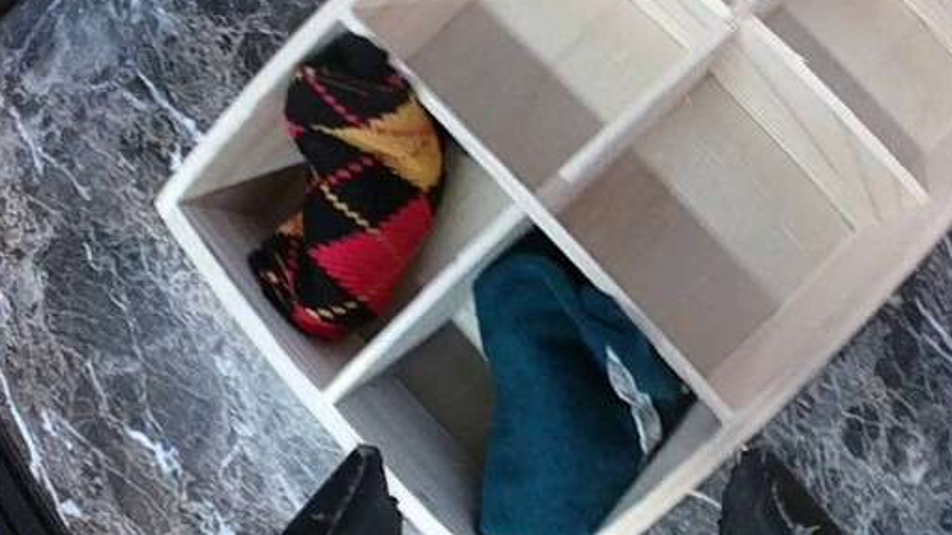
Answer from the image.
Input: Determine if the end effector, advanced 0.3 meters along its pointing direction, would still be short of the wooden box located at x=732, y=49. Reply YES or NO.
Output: NO
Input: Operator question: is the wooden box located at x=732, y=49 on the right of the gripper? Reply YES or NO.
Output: YES
